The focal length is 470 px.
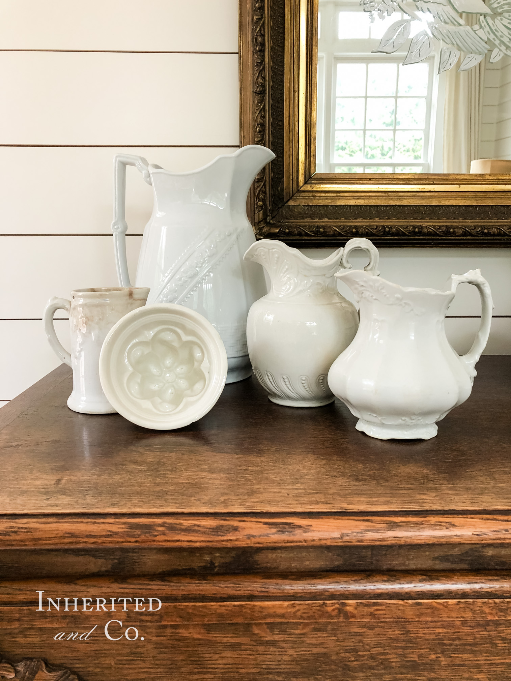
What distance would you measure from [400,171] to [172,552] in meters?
0.81

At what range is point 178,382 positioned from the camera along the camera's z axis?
0.59 meters

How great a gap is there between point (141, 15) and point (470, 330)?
92cm

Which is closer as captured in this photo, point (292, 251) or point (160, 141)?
point (292, 251)

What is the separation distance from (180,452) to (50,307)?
314 mm

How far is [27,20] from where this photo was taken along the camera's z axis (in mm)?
900

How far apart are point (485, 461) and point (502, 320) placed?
622mm

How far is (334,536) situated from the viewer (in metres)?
0.37

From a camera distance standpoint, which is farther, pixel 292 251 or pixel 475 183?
pixel 475 183

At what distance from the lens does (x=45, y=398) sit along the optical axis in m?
0.70

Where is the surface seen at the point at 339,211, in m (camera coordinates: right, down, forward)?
(0.17, -0.26, 0.92)

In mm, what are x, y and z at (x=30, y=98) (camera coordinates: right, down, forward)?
(-445, -479, 923)

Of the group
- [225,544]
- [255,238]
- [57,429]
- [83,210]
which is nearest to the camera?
[225,544]

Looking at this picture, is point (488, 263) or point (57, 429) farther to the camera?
point (488, 263)

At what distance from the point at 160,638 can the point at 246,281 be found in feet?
1.64

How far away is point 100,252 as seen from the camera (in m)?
0.98

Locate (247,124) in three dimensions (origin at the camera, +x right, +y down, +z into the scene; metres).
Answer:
(-0.02, -0.42, 0.91)

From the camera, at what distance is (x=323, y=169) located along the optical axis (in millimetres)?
911

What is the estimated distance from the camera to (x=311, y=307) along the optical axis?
0.62 m

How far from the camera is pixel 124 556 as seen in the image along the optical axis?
39cm

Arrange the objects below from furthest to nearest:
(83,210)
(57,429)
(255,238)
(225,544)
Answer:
(83,210)
(255,238)
(57,429)
(225,544)

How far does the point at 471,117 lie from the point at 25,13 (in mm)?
881

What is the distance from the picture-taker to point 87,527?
378 millimetres
